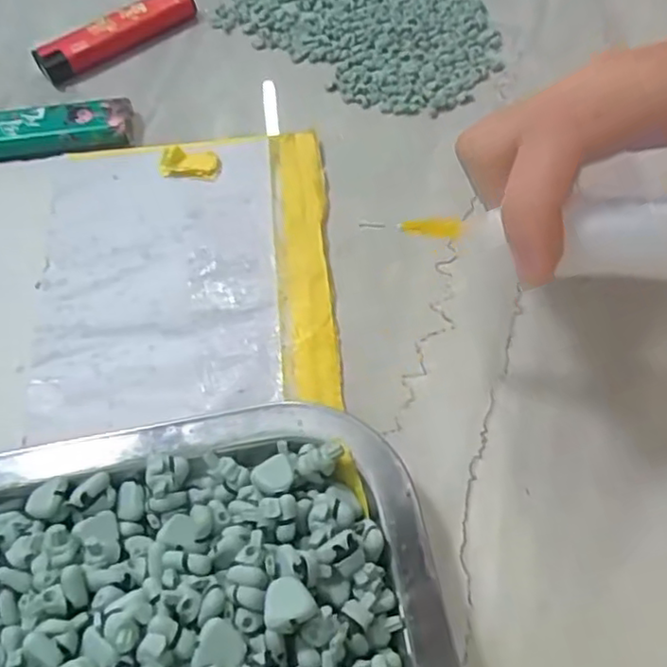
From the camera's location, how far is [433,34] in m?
0.320

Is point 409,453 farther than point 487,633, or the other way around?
point 409,453

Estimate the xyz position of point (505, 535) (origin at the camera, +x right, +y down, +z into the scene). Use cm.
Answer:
(5.5, 6.4, 21.0)

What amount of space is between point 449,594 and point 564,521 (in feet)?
0.144

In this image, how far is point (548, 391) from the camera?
232 mm

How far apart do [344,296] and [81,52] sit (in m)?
0.180

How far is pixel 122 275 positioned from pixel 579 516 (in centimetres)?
18.4

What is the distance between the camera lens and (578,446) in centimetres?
22.2

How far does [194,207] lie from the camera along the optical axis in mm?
269

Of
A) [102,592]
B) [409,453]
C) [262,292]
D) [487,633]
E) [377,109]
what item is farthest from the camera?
[377,109]

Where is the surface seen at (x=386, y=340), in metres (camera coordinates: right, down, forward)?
(0.020, 0.002, 0.245)

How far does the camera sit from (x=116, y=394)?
0.766 ft

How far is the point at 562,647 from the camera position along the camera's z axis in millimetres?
196

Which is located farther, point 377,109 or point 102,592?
point 377,109

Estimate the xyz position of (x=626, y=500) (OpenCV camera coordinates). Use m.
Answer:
(0.094, 0.054, 0.212)

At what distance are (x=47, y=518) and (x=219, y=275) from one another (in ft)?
0.342

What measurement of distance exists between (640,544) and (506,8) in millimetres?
261

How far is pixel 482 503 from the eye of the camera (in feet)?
0.707

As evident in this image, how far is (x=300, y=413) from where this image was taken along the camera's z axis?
211 mm

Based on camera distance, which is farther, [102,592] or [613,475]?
[613,475]

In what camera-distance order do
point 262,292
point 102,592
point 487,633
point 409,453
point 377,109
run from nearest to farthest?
1. point 102,592
2. point 487,633
3. point 409,453
4. point 262,292
5. point 377,109

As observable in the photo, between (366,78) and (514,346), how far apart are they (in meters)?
0.147

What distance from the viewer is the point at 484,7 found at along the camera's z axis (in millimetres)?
328
